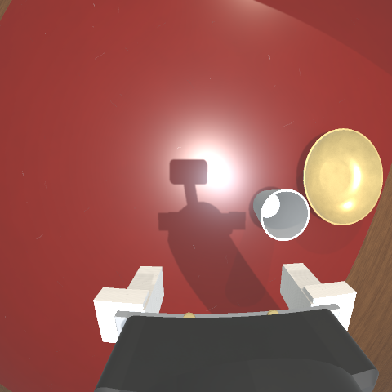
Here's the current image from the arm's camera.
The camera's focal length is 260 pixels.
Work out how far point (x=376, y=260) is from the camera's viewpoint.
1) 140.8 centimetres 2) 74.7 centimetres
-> 1) 140.8 centimetres
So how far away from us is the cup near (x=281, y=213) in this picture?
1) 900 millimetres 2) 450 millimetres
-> 2) 450 millimetres
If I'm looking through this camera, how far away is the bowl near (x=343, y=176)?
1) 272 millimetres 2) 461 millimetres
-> 2) 461 millimetres
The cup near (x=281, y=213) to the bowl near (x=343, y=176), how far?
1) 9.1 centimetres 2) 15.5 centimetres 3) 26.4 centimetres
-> 2) 15.5 centimetres
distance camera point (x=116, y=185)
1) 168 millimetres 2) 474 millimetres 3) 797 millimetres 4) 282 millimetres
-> 2) 474 millimetres
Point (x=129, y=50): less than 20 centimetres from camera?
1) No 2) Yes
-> 1) No
